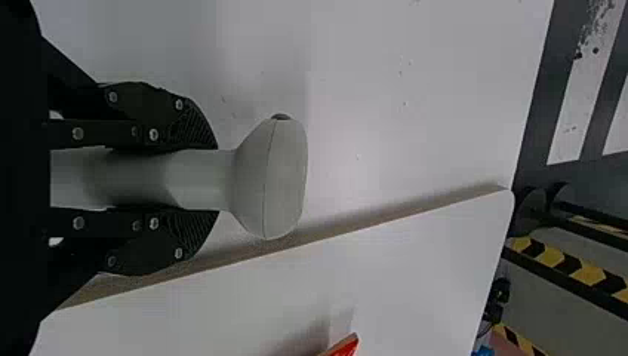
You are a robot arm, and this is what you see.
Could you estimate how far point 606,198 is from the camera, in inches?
Roughly 102.1 in from the viewpoint.
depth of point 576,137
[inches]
81.1 in, roughly.
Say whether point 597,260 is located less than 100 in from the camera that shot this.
Yes
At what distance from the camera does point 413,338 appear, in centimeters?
40.3 cm or so.
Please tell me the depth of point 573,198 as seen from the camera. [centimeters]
About 226.8 cm.
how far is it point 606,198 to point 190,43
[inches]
Roughly 134.2 in.
